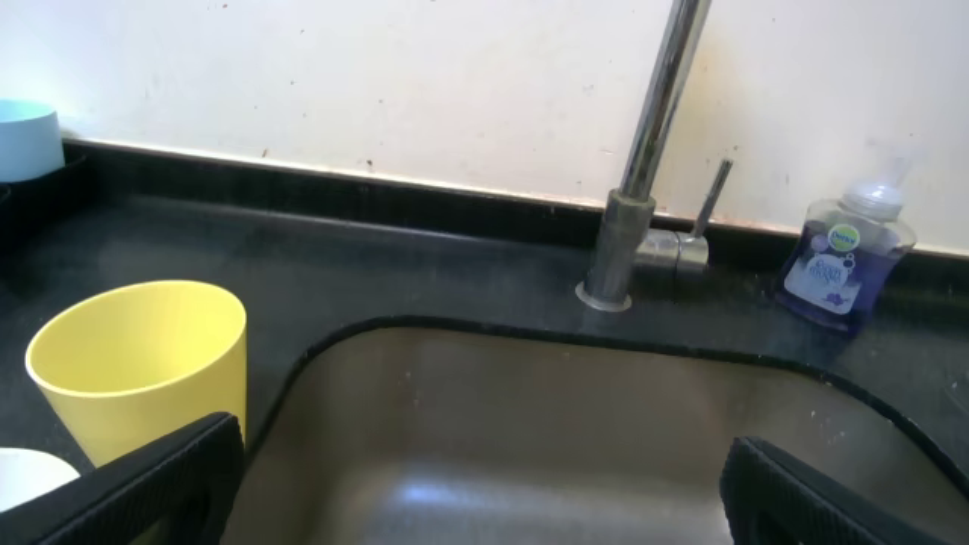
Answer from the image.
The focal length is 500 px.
the tap at x=648, y=152 lateral displacement from the jaws: 4.4 inches right
jaw tips to the tap at x=648, y=152 forward along the approach axis: 11.1 inches
